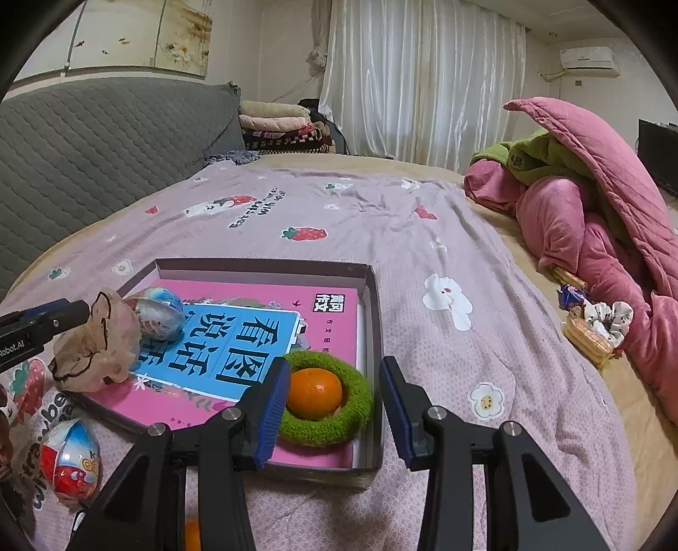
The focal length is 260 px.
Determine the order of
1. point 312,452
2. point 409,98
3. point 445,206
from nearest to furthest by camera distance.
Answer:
1. point 312,452
2. point 445,206
3. point 409,98

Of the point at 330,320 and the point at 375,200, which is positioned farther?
the point at 375,200

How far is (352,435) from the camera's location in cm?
13.7

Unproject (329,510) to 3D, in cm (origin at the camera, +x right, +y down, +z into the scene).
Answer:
(-0.4, 12.5, 11.5)

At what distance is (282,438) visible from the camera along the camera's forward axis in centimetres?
14.7

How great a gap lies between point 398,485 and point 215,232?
471 mm

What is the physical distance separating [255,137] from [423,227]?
5.539 ft

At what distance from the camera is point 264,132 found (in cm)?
155.1

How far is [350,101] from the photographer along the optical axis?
2039 millimetres

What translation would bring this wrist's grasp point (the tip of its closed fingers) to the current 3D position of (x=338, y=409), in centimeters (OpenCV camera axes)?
(0.0, 3.3, 2.2)

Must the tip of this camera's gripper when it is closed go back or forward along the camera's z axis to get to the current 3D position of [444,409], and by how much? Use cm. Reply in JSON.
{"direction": "back", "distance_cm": 5.5}

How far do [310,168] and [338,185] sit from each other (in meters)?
0.357

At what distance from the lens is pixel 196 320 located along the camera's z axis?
0.805 ft

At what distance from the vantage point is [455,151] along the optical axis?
7.375 ft

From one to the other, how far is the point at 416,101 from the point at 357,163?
1720 millimetres

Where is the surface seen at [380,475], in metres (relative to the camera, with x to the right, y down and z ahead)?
(0.027, 0.109, 0.131)

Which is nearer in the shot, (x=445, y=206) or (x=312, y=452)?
(x=312, y=452)

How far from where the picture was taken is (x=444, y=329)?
241mm

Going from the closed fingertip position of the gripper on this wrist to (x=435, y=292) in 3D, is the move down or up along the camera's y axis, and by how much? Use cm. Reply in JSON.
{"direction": "up", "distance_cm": 4.2}

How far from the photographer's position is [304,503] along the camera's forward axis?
118mm

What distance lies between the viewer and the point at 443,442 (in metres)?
0.061

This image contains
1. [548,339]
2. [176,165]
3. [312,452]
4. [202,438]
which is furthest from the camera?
[176,165]

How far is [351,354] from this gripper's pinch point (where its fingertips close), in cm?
8.7

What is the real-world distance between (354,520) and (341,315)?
0.613 feet

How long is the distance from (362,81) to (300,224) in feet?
8.118

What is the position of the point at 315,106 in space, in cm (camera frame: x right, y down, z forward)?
(-21.4, -189.5, 208.6)

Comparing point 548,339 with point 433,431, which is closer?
point 433,431
